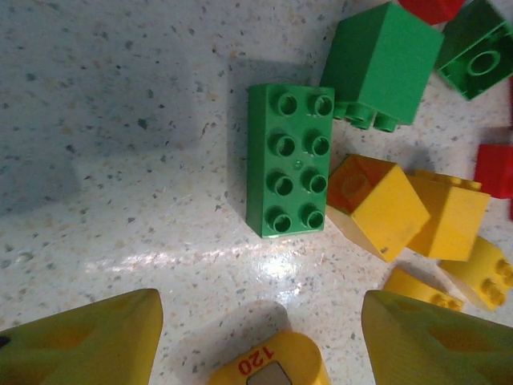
If a marble started at the red lego at x=494, y=168 and rolled straight toward the left edge of the photo, would it cross the photo's centre line?
Yes.

If a laser dot intended for the green brick at x=289, y=116 fell on the red lego at x=494, y=168, would the dot be off to the left or right of where it should be?
Right.

If the camera were focused on the green brick at x=289, y=116, would switching to the red lego at x=494, y=168 mean focusing farther away?
Yes.

To make the green brick at x=289, y=116 as far from the camera as the red lego at x=494, y=168, which way would the green brick at x=289, y=116 need to move, away from the camera or toward the camera?
Away from the camera.

